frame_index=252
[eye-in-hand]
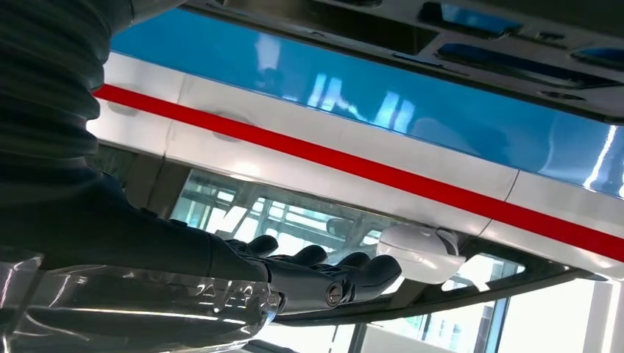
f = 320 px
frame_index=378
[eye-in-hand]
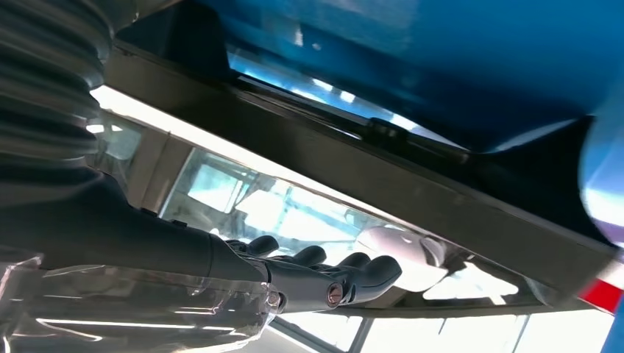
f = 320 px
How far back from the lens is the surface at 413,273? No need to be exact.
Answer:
Looks like 79 cm.
